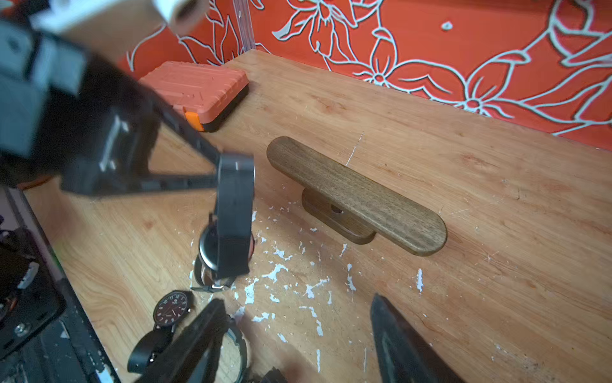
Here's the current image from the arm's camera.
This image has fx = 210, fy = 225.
To grasp the dark watch at pixel (173, 307), the jaws have to slide left.
The dark watch at pixel (173, 307) is at a depth of two hundred sixty-seven millimetres.
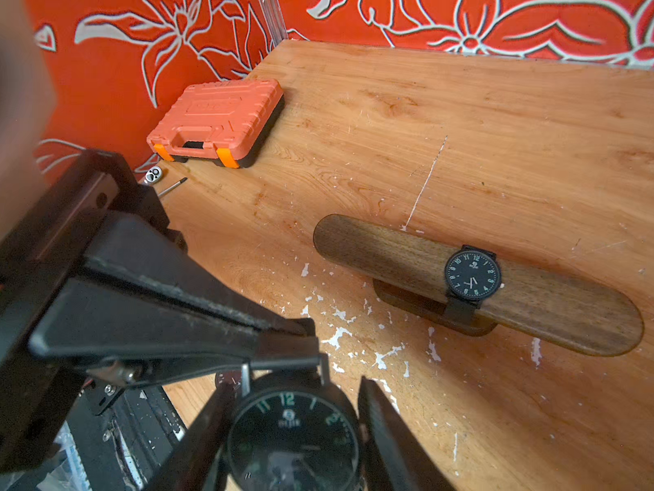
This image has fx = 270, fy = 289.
To grasp the black-dialled watch, the jaws have to slide right.
The black-dialled watch is at a depth of two hundred seventeen millimetres.
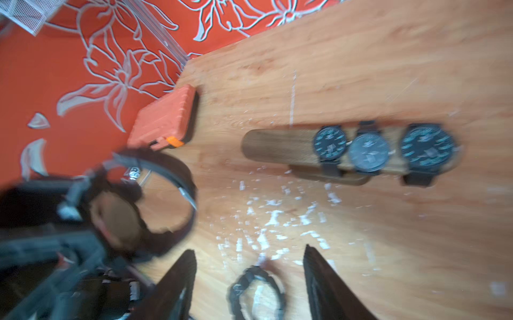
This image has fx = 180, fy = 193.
To grasp the chunky black watch at pixel (426, 142), the jaws have to slide right.
The chunky black watch at pixel (426, 142) is at a depth of one hundred seventy-three millimetres.
